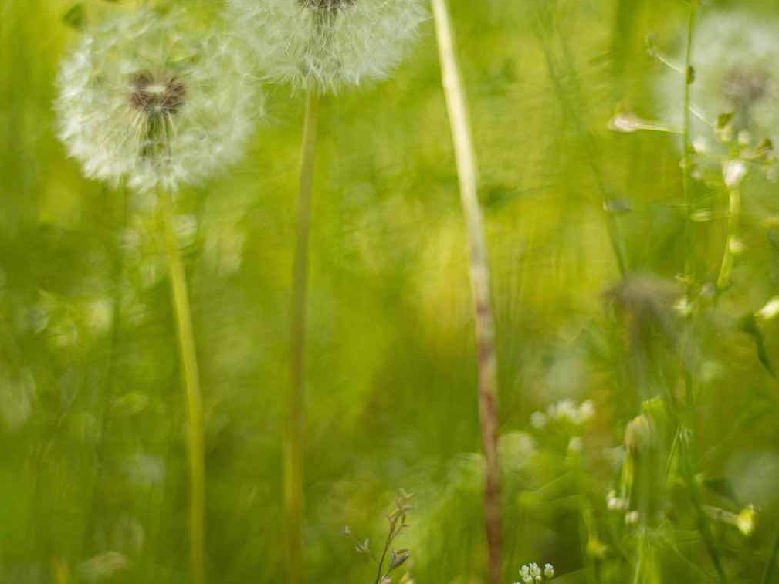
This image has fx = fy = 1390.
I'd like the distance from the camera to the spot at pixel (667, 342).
11.6 inches.
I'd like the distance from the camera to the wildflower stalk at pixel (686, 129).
10.9 inches.
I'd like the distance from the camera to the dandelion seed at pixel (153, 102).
12.5 inches.
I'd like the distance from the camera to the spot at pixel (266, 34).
12.4 inches.
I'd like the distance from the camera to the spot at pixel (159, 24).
12.3 inches.
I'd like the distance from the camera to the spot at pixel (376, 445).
16.4 inches.
